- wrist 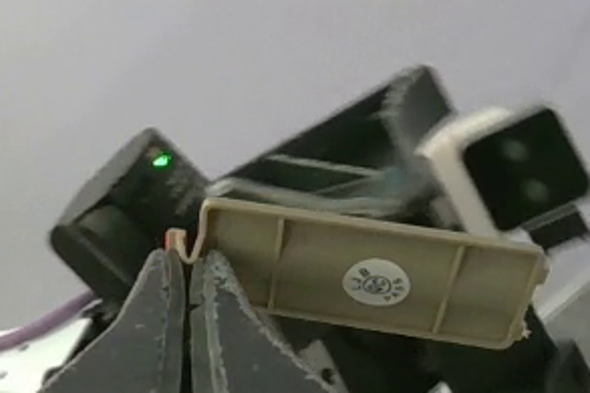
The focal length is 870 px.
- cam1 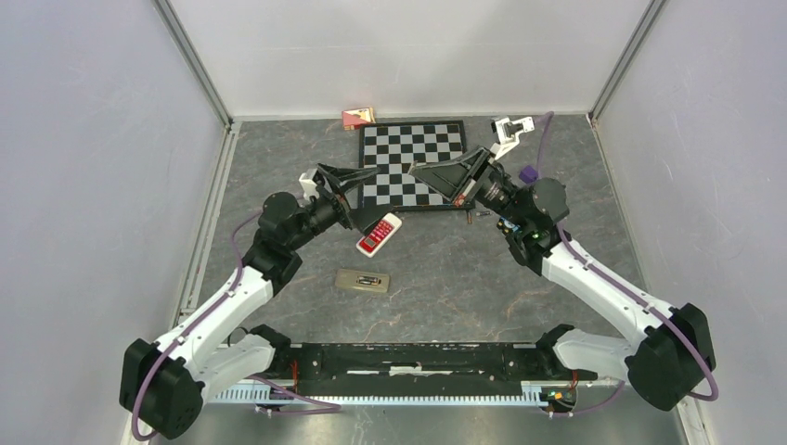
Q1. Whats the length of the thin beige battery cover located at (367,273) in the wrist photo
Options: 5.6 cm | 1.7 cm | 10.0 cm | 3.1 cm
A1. 5.6 cm

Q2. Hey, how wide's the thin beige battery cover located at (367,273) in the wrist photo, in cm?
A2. 1.8 cm.

